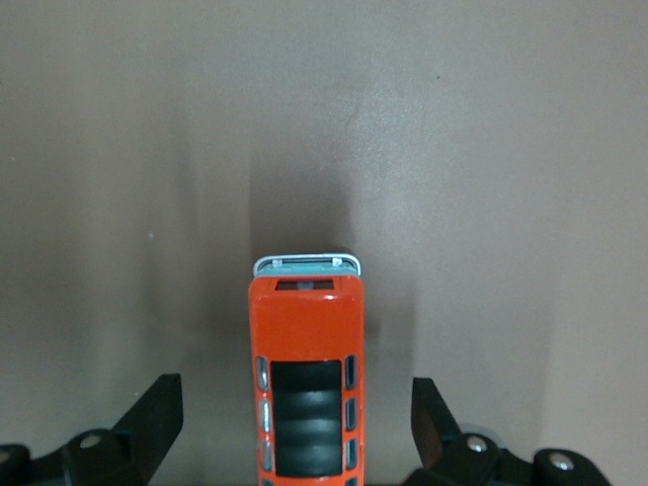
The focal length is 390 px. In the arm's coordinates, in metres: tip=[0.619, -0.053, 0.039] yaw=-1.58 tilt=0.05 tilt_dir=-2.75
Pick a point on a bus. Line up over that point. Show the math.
Bus: at (307, 385)
Going straight down, the gripper lands at: (300, 387)
Offset right in the image ≈ 0.003 m
Offset up in the image ≈ 0.006 m
Image right, in the arm's axes = (cos(yaw), sin(yaw)) = (cos(-1.58), sin(-1.58)) = (-0.009, -1.000)
Image up, in the arm's axes = (-sin(yaw), cos(yaw)) = (1.000, -0.009)
Move = offset right · image right + offset up · image up = 0.003 · (-0.009, -1.000) + 0.006 · (1.000, -0.009) = (0.006, -0.003) m
New position = tip + move = (0.619, -0.053) + (0.006, -0.003) = (0.625, -0.056) m
Length of the move = √(0.006² + (-0.003)²) = 0.007 m
Lined up to begin with (within 0.02 m)? 0.007 < 0.02, so yes
